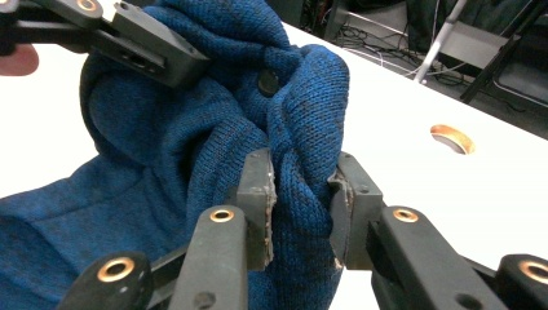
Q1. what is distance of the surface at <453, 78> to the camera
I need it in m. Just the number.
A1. 1.768

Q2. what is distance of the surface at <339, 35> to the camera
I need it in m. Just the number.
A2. 2.071

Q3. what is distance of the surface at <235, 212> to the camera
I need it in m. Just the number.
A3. 0.066

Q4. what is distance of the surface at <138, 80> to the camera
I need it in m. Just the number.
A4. 0.128

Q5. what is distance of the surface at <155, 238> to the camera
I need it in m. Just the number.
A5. 0.174

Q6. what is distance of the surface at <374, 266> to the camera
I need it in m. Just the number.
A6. 0.069

